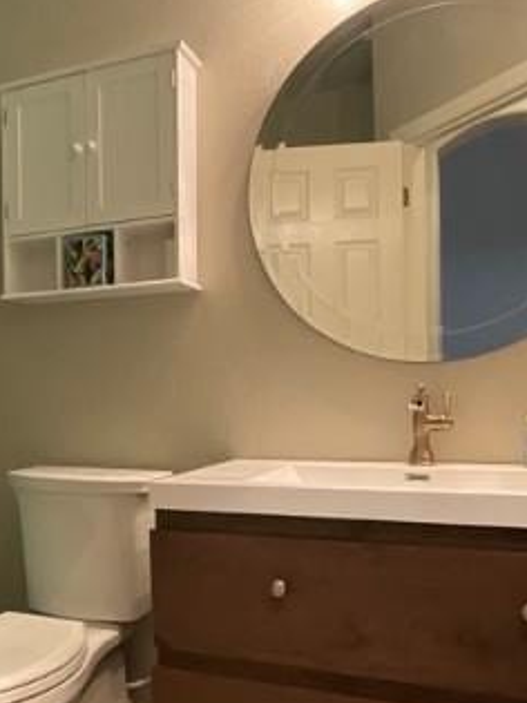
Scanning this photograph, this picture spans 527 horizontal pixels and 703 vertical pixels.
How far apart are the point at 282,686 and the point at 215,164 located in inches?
51.6

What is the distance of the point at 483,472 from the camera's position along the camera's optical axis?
156cm

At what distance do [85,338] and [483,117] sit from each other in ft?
3.81

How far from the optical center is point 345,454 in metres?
1.74

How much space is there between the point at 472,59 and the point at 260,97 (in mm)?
508

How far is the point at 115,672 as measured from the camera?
1.67 m

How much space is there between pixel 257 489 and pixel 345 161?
0.93 metres

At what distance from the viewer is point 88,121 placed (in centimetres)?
186

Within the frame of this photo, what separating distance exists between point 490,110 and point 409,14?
307mm

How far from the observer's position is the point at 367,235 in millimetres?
1771

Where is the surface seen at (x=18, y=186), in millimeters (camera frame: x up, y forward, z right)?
(462, 1909, -708)

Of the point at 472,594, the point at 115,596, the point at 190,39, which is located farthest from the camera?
the point at 190,39

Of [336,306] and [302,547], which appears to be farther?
[336,306]

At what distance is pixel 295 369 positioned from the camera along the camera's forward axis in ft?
5.86

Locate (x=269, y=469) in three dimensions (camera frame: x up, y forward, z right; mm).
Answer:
(-287, 1592, 3)

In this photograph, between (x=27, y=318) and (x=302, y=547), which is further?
(x=27, y=318)

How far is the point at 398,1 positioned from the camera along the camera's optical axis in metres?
1.77

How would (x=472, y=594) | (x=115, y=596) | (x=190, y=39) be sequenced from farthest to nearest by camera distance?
1. (x=190, y=39)
2. (x=115, y=596)
3. (x=472, y=594)

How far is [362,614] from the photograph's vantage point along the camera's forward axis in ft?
3.89

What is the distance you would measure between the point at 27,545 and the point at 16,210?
37.1 inches

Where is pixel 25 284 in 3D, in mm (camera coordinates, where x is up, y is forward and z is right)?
(192, 1978, -721)

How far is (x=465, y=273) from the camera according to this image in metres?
1.69
